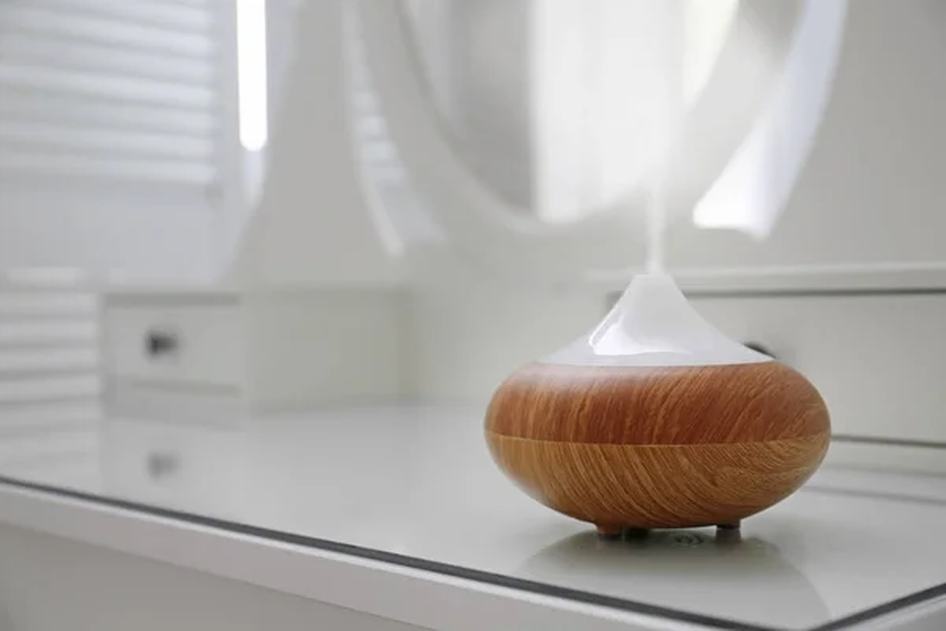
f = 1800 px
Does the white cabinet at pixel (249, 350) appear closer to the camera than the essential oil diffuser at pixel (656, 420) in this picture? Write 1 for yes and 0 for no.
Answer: 0
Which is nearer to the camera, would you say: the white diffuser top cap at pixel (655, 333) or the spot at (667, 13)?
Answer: Should be the white diffuser top cap at pixel (655, 333).
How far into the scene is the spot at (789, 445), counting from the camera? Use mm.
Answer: I'd estimate 843 millimetres.
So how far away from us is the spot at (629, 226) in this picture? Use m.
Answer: 1.442 metres.
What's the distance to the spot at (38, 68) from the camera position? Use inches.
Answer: I'd say 74.5 inches.
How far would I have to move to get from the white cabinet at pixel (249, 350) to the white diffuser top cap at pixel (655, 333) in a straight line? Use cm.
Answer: It comes to 75.8 centimetres.
